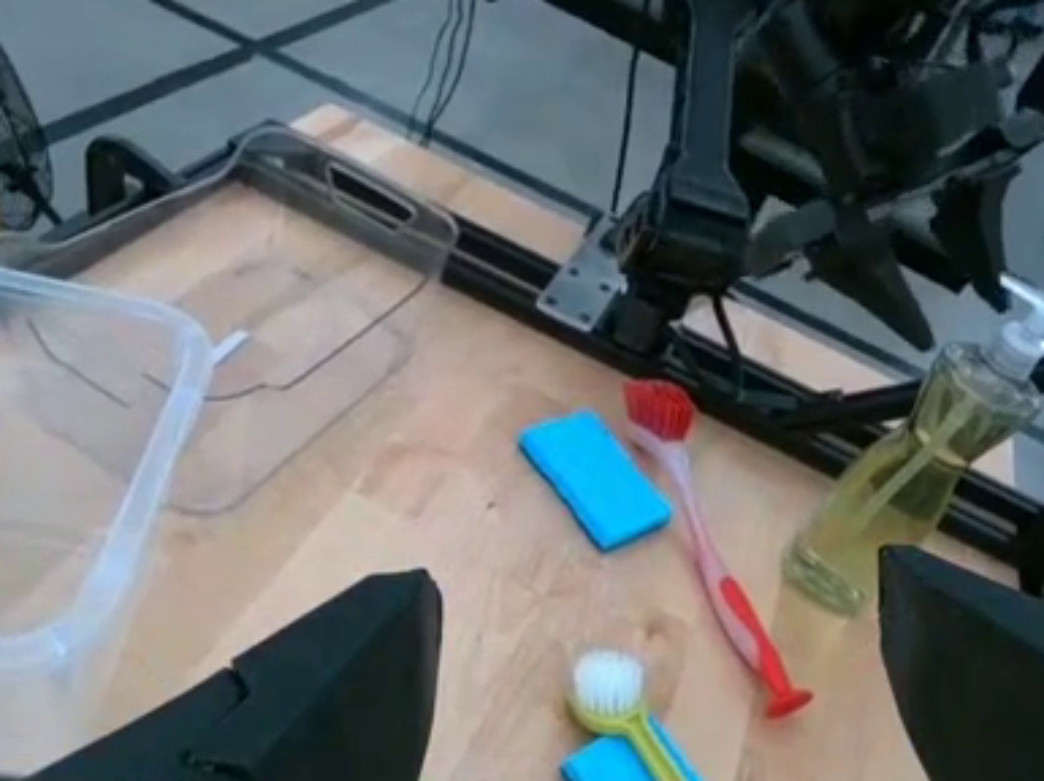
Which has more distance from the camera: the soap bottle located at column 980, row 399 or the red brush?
The red brush is deeper.
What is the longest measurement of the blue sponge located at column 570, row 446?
around 107 mm
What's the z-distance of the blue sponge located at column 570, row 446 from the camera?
620 mm or so.
